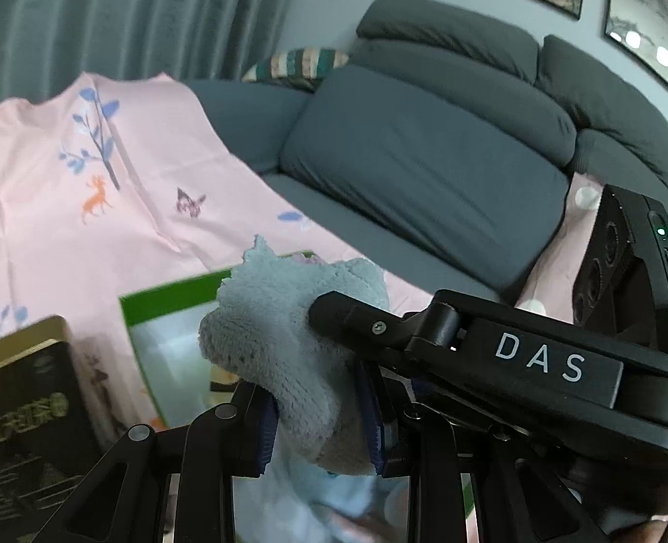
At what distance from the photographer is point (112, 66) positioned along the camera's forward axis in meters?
0.544

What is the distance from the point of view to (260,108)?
0.653 meters

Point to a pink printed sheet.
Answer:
(59, 181)

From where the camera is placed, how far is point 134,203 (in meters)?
0.363

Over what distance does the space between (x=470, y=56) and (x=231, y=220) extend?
2.495ft

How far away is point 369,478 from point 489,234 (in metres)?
0.511

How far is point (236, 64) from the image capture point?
3.043 feet

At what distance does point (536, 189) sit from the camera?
1.658 ft

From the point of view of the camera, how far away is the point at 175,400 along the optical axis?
20.4cm

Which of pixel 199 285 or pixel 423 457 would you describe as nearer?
pixel 423 457

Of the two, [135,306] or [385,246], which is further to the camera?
[385,246]

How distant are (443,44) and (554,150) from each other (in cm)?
41.2

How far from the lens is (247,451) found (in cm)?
6.6

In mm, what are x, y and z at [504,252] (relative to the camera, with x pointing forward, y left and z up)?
(515, -338, 39)

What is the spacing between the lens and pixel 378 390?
89 mm

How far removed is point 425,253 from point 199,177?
453 millimetres

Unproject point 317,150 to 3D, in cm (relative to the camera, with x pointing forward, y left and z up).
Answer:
(64.4, 3.5, 28.0)

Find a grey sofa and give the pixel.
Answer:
(444,142)

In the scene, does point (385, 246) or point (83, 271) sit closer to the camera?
point (83, 271)

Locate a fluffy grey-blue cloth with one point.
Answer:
(295,334)

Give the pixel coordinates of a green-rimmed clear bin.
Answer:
(165, 309)
